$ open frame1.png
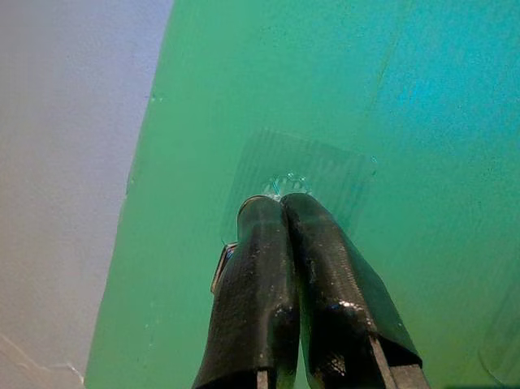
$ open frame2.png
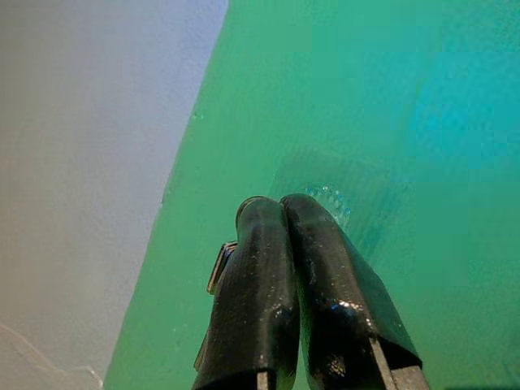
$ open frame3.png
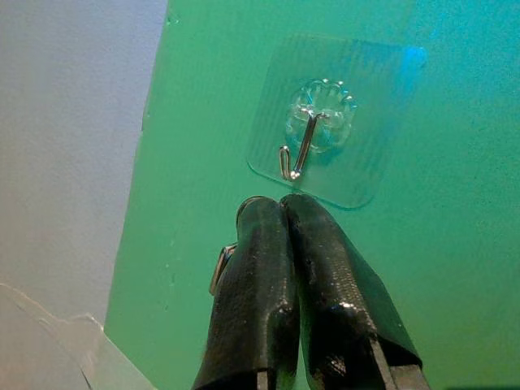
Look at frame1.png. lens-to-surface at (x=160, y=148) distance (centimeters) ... 18.1
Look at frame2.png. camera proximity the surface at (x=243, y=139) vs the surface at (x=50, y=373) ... surface at (x=243, y=139)
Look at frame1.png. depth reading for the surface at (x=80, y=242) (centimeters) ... 23.0
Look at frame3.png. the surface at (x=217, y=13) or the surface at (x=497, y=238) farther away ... surface at (x=217, y=13)
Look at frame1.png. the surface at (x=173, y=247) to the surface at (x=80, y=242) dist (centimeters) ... 9.7
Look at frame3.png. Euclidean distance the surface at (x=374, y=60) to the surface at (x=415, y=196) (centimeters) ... 4.9
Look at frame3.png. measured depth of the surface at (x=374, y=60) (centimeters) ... 11.3
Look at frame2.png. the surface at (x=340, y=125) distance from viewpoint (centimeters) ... 15.0
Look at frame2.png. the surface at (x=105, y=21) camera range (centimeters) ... 27.9
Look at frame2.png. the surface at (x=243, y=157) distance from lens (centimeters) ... 17.9
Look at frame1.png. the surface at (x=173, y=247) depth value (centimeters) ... 17.5
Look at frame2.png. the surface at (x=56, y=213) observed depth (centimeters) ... 29.6
